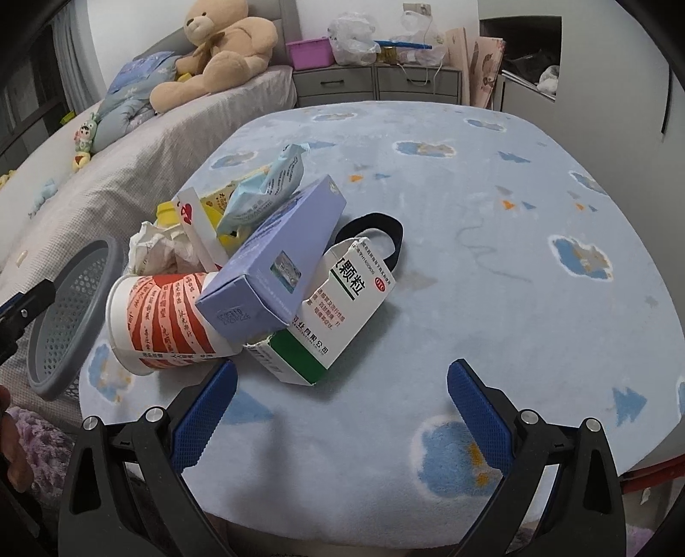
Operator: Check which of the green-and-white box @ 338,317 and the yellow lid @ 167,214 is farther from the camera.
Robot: yellow lid
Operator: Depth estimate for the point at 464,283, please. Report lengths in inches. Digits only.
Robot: 7.0
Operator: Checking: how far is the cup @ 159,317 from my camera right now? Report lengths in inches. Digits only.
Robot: 4.7
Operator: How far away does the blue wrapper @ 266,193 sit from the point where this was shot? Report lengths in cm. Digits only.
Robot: 18.6
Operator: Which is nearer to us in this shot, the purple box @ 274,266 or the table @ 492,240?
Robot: purple box
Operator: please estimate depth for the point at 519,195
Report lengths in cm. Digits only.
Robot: 23.7
